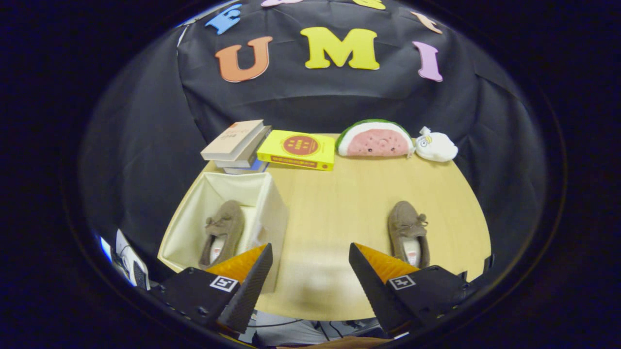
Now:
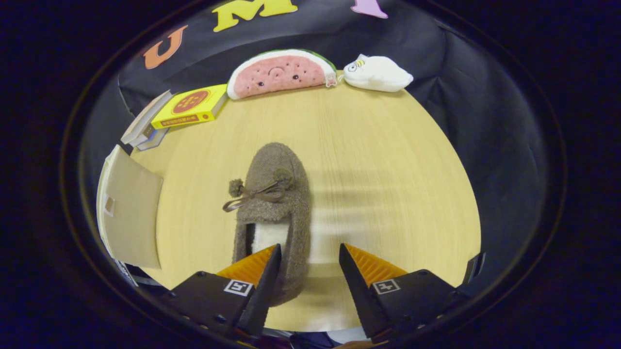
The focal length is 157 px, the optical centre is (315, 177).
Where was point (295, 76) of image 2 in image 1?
[392, 149]
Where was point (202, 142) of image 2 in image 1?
[331, 189]
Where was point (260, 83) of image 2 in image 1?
[369, 149]
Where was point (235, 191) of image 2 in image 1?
[401, 227]
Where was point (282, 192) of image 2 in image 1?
[420, 227]
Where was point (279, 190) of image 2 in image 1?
[419, 226]
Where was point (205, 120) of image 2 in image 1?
[322, 169]
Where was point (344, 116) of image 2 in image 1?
[422, 183]
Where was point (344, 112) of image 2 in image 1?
[421, 180]
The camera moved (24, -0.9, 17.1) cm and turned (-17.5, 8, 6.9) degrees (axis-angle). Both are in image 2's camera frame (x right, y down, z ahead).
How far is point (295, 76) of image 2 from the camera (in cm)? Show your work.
Same point in image 1: (392, 149)
Lens distortion: too large to triangulate
Depth ~ 32.2 cm
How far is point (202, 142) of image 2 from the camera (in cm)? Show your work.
Same point in image 1: (331, 189)
Lens distortion: too large to triangulate
Depth ~ 28.3 cm
